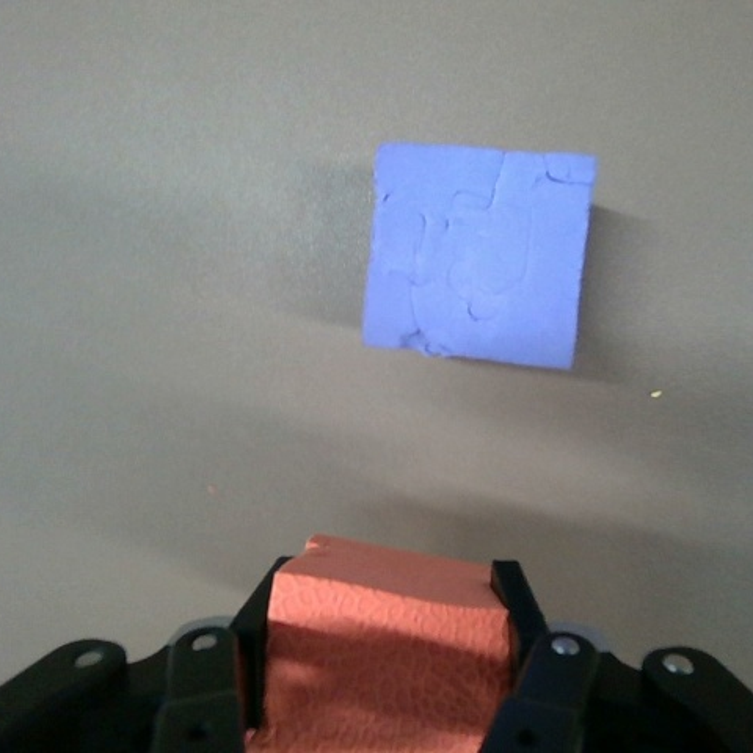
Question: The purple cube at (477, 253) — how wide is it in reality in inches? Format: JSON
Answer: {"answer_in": 2.4}

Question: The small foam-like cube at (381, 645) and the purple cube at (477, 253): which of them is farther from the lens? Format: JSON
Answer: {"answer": "purple cube"}

